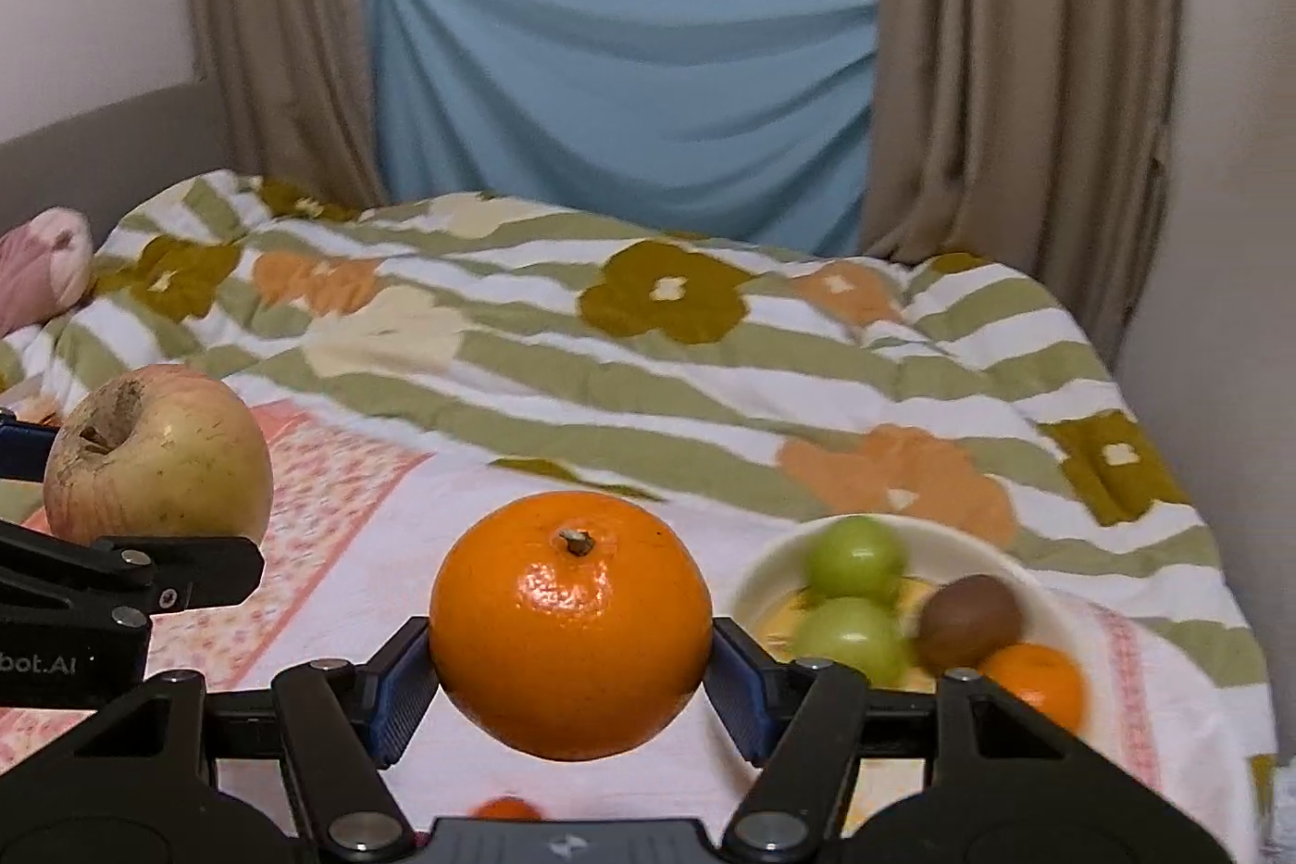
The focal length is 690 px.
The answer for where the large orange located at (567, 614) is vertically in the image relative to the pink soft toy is down.
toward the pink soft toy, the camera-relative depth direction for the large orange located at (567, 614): farther
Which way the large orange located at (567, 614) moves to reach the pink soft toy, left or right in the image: left.
